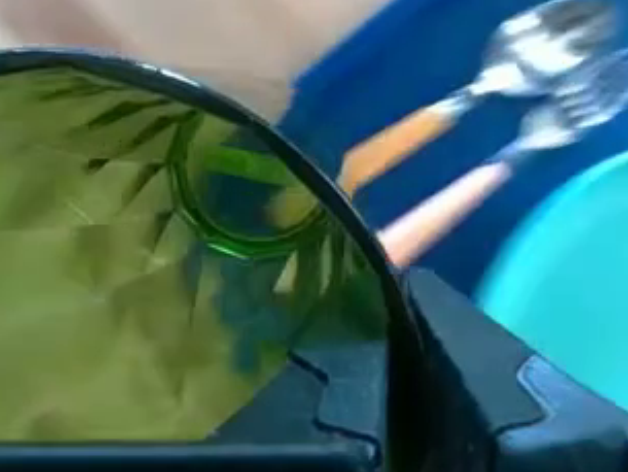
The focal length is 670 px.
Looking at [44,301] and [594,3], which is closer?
[44,301]

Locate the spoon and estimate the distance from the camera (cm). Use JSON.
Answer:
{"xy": [550, 25], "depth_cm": 32.7}

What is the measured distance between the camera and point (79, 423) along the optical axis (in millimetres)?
128

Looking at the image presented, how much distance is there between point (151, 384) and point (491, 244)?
24.0 cm

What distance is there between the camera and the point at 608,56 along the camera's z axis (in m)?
0.338

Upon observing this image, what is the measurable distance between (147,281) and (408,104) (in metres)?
0.227

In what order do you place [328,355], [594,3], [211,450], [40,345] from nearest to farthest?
[211,450] < [328,355] < [40,345] < [594,3]

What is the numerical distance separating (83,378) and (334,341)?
0.071 meters

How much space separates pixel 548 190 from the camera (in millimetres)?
341

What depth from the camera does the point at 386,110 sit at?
33.6cm

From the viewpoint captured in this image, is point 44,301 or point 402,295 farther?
point 44,301

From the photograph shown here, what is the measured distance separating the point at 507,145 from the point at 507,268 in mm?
66

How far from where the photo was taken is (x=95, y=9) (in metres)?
0.330

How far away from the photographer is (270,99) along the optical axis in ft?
1.101

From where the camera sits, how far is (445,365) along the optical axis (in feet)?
0.248

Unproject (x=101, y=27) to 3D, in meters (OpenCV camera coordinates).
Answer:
(-0.106, -0.104, 0.330)

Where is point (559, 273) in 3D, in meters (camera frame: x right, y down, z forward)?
(0.124, 0.018, 0.337)

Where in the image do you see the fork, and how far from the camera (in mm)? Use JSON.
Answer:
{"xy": [598, 91], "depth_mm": 339}

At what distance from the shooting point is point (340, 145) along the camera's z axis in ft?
1.098
